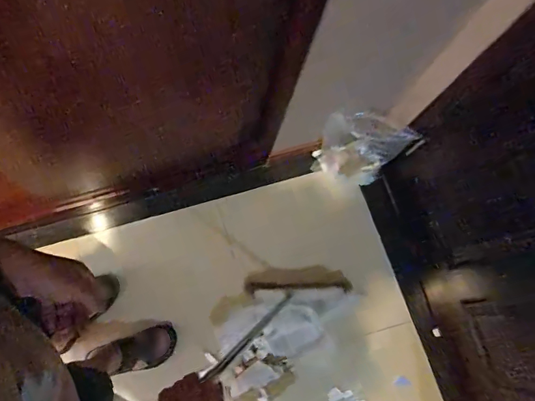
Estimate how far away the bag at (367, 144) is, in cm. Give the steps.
Edges: (321, 142), (422, 141)
Actual span ≈ 31.0 cm
Span in pixels = sqrt((422 - 321)^2 + (142 - 141)^2) = 101 px
Focal length ≈ 420 px
Distance = focal length * actual span / span in pixels = 420 * 31.0 / 101 = 128.9 cm
